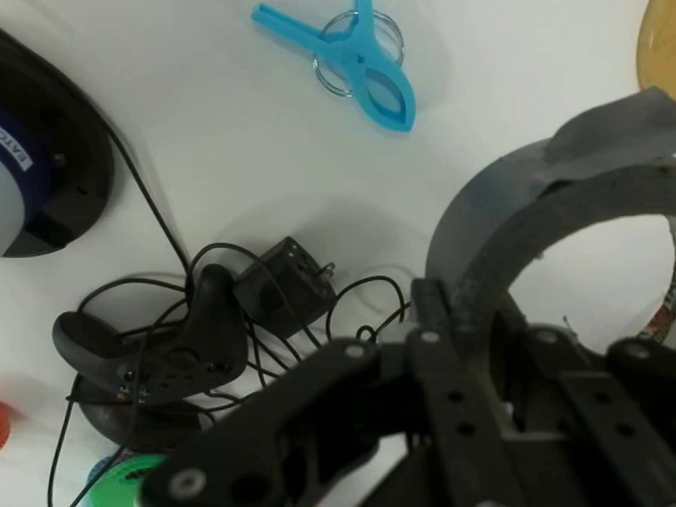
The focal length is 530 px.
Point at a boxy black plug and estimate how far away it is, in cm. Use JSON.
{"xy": [284, 287], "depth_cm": 38.8}
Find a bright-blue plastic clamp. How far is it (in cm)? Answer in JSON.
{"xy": [356, 54], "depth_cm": 32.7}
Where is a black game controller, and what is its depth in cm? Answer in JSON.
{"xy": [179, 365], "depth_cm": 42.3}
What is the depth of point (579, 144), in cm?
13.6
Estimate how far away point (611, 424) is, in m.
0.09
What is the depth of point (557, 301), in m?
0.49
